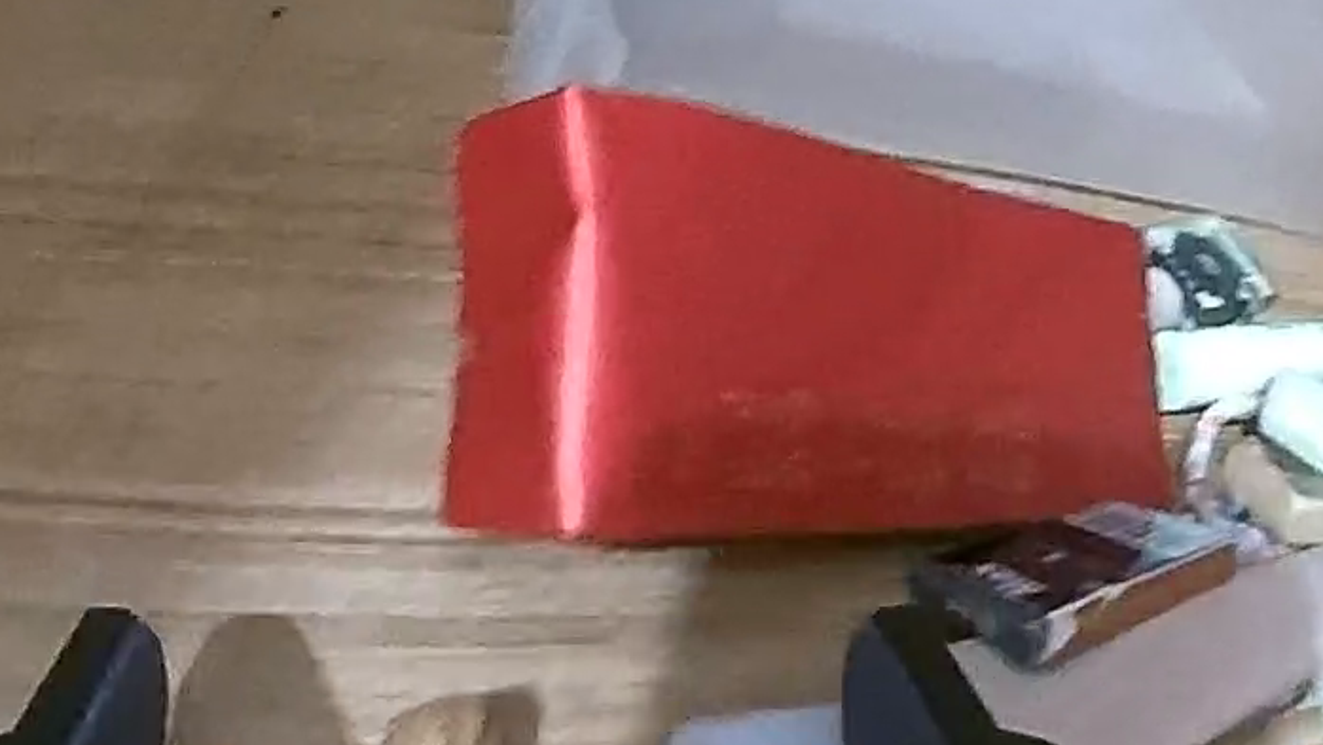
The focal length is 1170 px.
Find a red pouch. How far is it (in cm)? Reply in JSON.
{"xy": [723, 328], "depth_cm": 14.3}
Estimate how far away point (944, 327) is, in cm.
16.4
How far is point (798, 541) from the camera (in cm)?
16.6
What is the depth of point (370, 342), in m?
0.17
